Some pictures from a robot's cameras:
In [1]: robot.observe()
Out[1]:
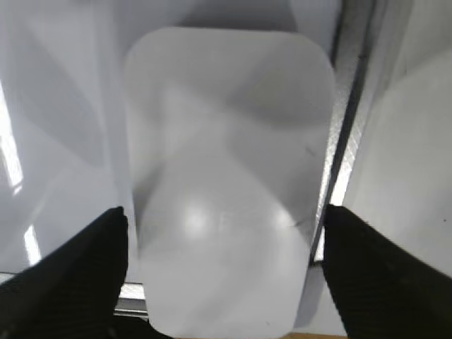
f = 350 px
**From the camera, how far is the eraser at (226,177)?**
0.117 meters

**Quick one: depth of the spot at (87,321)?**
0.084 meters

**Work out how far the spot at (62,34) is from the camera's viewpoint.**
0.136 meters

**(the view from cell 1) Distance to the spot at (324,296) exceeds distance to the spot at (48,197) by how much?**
0.035 meters

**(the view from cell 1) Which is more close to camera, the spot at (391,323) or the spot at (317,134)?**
the spot at (391,323)

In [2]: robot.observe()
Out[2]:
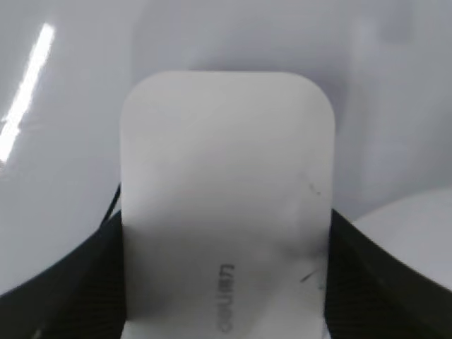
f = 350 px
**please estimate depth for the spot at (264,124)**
0.097 meters

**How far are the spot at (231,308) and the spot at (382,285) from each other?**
0.045 meters

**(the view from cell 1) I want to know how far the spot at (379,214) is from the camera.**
0.184 meters

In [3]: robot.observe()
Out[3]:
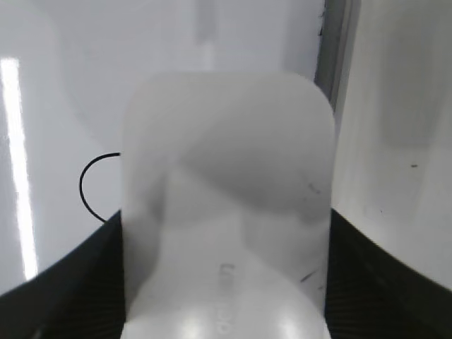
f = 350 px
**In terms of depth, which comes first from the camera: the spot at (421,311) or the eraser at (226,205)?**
the spot at (421,311)

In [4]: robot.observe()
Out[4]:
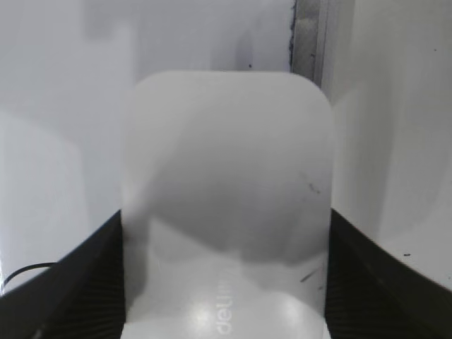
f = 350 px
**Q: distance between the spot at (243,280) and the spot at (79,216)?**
0.110 meters

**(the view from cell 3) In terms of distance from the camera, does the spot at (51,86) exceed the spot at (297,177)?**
yes

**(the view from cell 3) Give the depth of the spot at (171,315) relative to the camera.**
0.101 meters

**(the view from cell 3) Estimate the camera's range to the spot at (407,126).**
0.214 meters

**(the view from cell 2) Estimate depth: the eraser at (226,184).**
0.098 meters

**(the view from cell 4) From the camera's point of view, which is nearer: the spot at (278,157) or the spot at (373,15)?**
the spot at (278,157)

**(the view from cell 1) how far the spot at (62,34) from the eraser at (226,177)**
0.086 meters

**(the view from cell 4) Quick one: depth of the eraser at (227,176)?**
0.098 meters

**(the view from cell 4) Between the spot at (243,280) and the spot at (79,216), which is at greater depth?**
the spot at (79,216)

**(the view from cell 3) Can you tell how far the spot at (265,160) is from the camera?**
0.098 meters

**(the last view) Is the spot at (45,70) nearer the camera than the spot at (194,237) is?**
no

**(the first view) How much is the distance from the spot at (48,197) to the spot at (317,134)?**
0.140 meters

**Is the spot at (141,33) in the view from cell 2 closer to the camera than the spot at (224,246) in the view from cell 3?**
no

